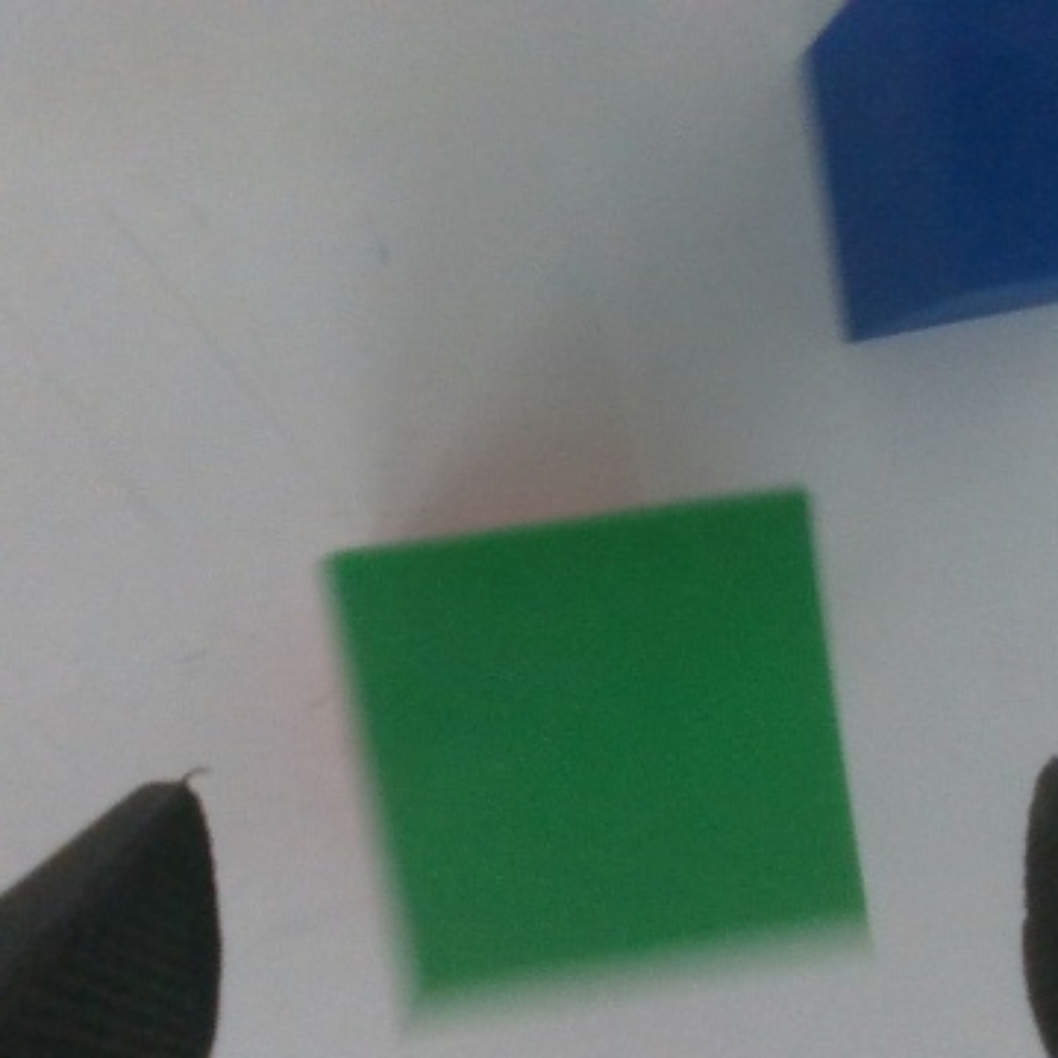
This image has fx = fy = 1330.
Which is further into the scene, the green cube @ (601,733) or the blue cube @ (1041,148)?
The blue cube.

